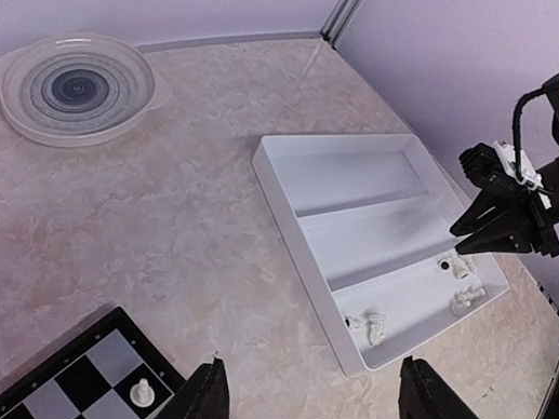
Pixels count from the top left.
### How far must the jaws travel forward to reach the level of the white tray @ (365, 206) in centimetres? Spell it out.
thirty-three centimetres

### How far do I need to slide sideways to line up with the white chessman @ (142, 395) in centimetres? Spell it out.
twelve centimetres to the left

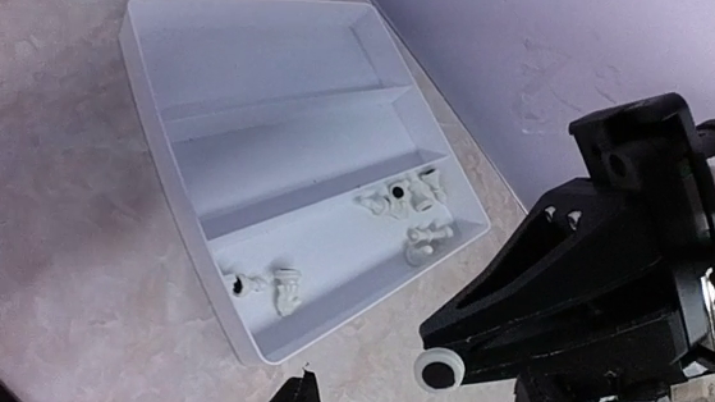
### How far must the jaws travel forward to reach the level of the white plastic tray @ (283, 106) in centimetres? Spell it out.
twenty-seven centimetres

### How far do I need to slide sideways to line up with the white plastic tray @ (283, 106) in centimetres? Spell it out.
ten centimetres to the left

